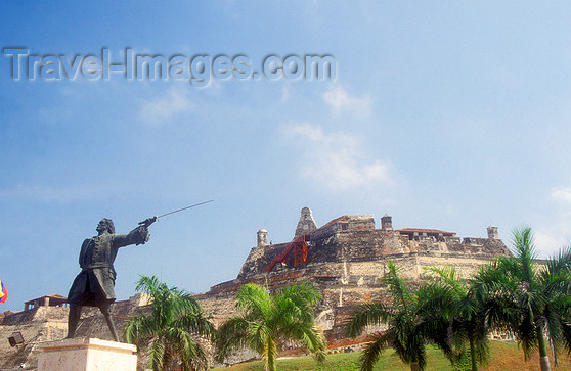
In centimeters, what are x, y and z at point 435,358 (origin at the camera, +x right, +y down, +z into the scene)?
(591, 683, 2038)

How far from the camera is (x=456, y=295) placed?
1421 centimetres

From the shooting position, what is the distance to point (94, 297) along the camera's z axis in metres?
10.1

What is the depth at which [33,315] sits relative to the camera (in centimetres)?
4987

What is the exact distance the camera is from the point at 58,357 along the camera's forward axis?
8.74 meters

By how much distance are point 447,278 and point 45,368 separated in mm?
10545

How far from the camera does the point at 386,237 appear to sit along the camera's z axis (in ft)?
148

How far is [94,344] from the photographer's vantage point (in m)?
8.73

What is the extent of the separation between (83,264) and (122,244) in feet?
2.63

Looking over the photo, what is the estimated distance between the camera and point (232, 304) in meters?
43.1

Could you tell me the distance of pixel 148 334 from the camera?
695 inches

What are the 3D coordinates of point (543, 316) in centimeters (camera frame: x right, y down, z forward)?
(640, 325, 1273)

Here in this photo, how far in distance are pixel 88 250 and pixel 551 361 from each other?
16942 mm

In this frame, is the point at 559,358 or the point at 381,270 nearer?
the point at 559,358

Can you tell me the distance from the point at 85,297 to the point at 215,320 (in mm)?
26242

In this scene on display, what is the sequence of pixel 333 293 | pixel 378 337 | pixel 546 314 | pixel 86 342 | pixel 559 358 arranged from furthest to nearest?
pixel 333 293, pixel 559 358, pixel 378 337, pixel 546 314, pixel 86 342

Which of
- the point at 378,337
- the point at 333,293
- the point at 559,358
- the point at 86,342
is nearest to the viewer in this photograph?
the point at 86,342

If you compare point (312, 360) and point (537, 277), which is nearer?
point (537, 277)

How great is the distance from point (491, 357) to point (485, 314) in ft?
23.7

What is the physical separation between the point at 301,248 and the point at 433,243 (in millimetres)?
11799

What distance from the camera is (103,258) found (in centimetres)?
1024

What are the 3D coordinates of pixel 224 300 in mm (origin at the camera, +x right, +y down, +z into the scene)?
(-5176, 9897, 44725)

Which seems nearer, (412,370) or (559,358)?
(412,370)
